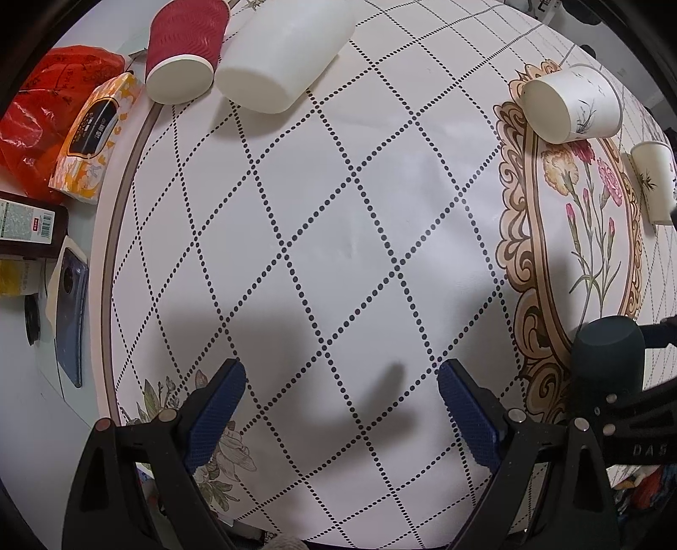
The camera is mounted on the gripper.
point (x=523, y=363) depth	14.0 cm
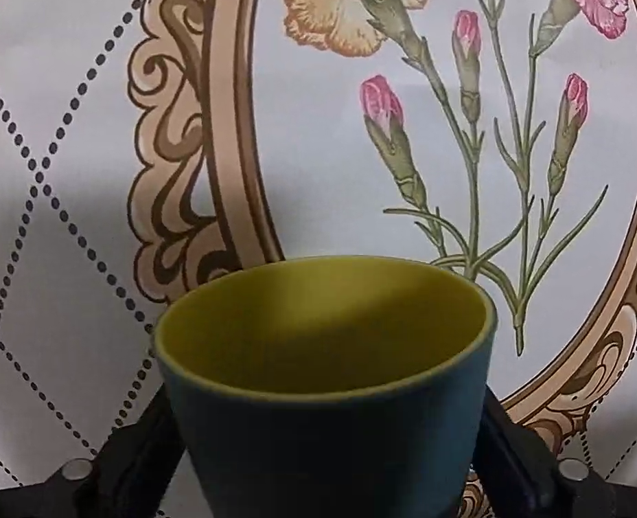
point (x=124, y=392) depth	12.7 cm
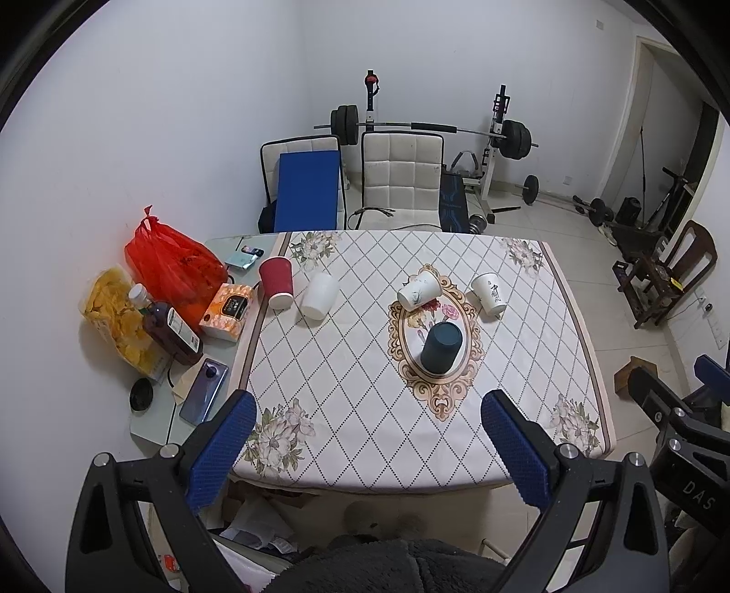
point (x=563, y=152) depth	189.4 cm
